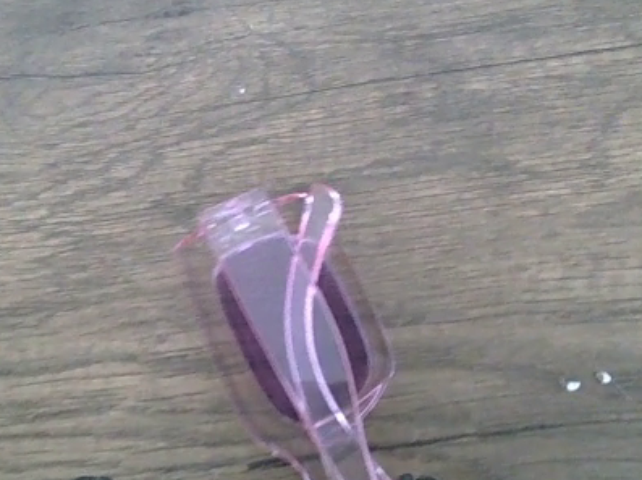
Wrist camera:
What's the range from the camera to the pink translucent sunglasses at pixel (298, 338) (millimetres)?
About 168 millimetres.
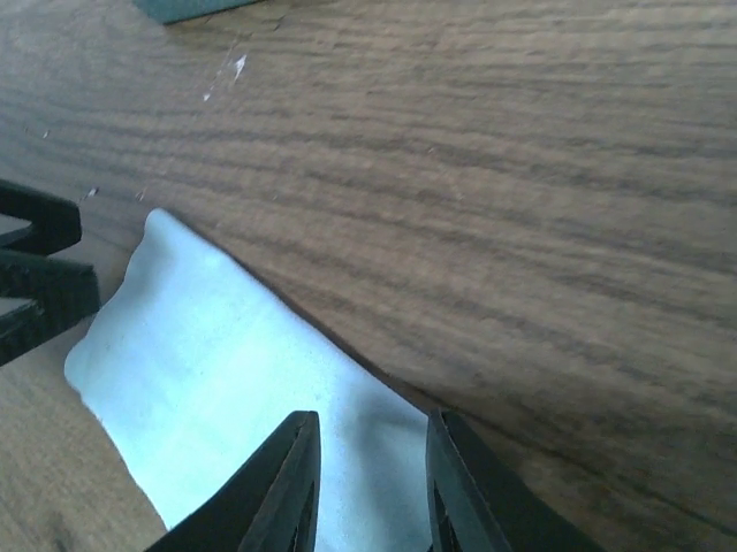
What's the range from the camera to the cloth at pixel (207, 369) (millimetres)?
About 134 millimetres.
